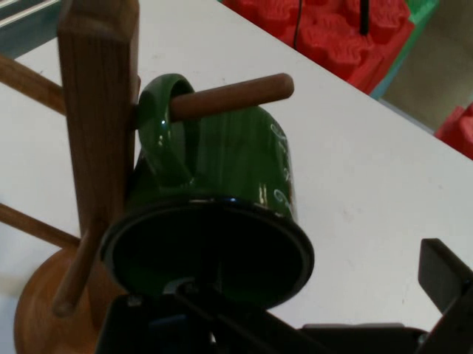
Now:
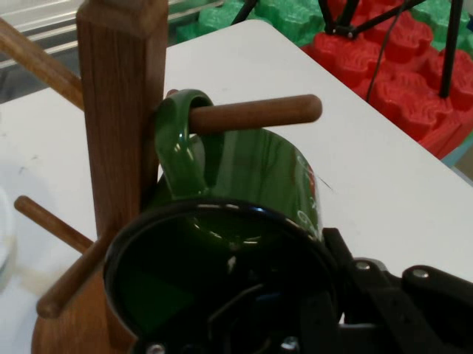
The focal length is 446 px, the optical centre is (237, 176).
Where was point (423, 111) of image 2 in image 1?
[347, 51]
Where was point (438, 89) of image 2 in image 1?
[358, 26]
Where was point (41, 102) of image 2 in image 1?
out of view
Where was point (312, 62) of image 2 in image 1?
[236, 16]
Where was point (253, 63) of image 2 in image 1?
[178, 26]
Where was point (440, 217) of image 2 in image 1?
[377, 149]
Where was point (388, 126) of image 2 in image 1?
[318, 70]
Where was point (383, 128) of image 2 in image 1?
[314, 73]
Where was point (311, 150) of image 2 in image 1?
hidden
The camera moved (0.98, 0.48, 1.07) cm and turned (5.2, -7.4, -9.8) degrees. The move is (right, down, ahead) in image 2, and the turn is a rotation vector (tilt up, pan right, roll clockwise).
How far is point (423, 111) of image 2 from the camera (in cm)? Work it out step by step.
Same point in image 1: (347, 51)
Lens distortion: small
Corrected for the turn = (347, 51) rotated by (-5.2, 7.4, 9.8) degrees = (424, 115)
Disparity in y = 115 - 111 = 4 px, too small to triangulate
Depth: about 74.7 cm
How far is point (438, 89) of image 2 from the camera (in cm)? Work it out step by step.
Same point in image 1: (358, 26)
Lens distortion: small
Corrected for the turn = (358, 26) rotated by (-5.2, 7.4, 9.8) degrees = (440, 92)
Disparity in y = 92 - 89 = 3 px, too small to triangulate
Depth: about 79.9 cm
